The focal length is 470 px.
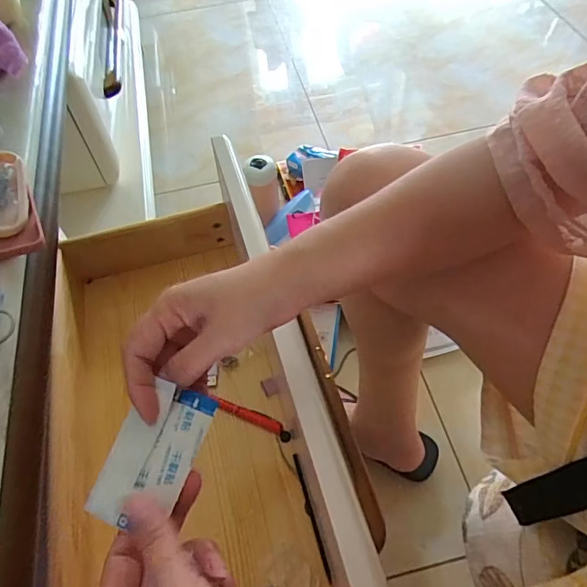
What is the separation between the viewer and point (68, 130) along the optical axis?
70.7 centimetres

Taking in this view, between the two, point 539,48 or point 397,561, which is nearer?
point 397,561

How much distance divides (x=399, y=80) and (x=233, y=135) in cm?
46.7

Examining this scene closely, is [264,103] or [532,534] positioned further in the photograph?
[264,103]

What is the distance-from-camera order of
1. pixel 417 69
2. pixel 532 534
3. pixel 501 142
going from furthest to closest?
pixel 417 69 → pixel 532 534 → pixel 501 142

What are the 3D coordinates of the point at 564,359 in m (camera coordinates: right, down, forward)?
(0.214, 0.051, 0.379)

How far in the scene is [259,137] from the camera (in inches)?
42.86

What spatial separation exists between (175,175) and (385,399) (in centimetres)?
63.5

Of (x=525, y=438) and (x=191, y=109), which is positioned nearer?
(x=525, y=438)

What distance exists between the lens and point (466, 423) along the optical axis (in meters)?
0.773

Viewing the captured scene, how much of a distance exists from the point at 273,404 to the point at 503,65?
3.837ft

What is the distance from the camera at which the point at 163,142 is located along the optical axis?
3.249 ft

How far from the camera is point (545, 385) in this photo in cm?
38.7

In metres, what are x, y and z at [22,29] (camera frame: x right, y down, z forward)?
(-0.298, -0.291, 0.490)

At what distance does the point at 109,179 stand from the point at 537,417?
71.1 cm

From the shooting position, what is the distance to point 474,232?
0.349 m

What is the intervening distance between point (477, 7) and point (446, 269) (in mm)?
1322

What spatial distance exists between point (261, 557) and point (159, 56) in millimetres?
1195

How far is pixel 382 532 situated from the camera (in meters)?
0.431

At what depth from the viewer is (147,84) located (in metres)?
1.147

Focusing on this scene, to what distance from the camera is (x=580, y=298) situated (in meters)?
0.377

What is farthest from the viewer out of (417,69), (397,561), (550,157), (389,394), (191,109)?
(417,69)

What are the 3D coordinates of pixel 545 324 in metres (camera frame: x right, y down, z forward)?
(0.201, 0.024, 0.382)
